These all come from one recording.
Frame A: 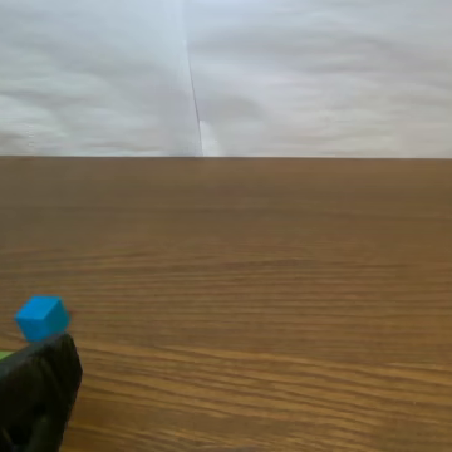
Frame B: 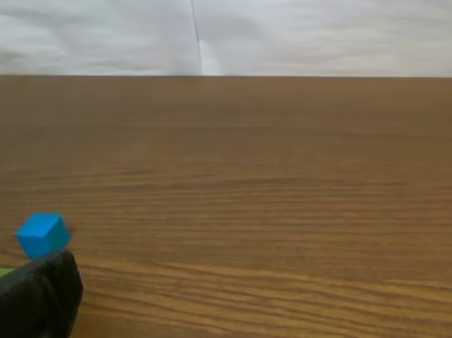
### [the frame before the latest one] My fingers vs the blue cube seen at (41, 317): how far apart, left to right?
19.0cm left

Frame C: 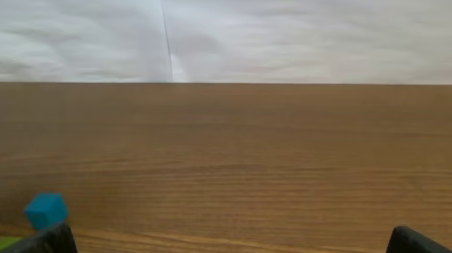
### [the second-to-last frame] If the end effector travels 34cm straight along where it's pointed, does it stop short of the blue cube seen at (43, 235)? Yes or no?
no

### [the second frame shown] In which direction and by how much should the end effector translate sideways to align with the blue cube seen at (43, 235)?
18.9cm left

